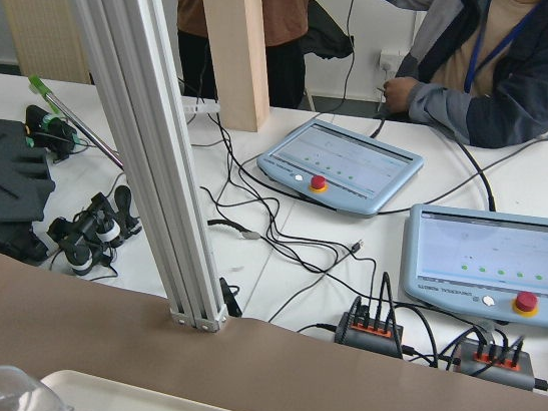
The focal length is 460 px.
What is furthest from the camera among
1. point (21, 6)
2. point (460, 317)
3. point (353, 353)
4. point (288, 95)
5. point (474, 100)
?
point (21, 6)

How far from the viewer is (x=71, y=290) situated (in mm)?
663

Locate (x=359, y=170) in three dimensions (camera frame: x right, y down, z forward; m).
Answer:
(0.174, -0.070, 0.940)

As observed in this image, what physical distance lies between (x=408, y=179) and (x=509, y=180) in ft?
0.707

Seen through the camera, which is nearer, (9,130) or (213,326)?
(213,326)

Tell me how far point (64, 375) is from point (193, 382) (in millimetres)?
156

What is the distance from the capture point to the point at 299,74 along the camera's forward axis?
1.439 m

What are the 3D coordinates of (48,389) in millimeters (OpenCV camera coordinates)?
(-179, 146, 371)

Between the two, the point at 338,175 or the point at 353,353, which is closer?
the point at 353,353

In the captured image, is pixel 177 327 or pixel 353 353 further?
pixel 177 327

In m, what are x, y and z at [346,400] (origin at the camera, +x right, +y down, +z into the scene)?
(0.081, 0.220, 0.520)

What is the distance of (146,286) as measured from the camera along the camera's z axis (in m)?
0.792

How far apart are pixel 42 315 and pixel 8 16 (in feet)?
7.812

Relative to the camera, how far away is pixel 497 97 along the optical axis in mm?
993

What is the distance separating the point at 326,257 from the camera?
0.815m

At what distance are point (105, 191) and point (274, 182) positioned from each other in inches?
14.14

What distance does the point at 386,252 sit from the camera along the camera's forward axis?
0.816 meters

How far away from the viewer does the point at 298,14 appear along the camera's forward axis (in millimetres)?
1296

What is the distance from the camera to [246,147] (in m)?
1.086

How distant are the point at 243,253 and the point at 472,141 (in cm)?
58.2

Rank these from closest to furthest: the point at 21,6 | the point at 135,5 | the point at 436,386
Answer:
the point at 135,5
the point at 436,386
the point at 21,6

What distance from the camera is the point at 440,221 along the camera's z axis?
0.825m

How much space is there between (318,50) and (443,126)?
978 mm
